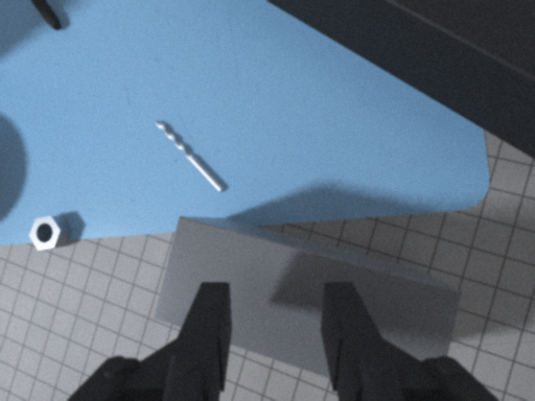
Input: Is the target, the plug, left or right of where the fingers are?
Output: left
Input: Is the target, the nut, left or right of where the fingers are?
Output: left
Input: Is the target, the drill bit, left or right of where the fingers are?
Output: left
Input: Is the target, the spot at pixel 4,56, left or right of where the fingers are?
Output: left
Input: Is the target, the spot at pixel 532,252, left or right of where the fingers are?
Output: right
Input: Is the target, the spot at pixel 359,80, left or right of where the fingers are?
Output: right
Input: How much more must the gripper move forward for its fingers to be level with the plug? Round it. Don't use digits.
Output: sixteen centimetres
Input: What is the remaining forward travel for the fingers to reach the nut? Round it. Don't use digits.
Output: ten centimetres
